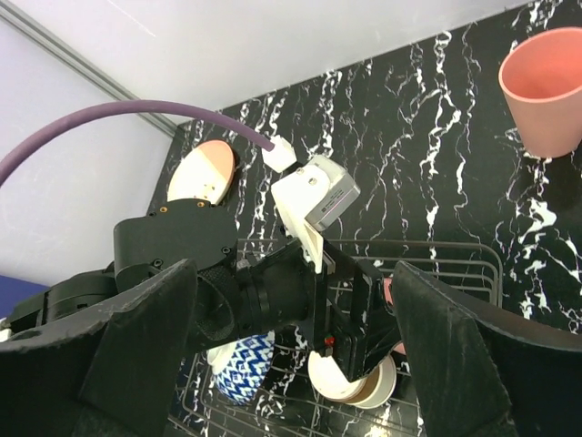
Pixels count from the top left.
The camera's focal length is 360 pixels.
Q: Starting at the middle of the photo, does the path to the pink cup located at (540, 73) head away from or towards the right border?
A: Towards
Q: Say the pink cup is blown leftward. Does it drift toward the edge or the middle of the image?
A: The middle
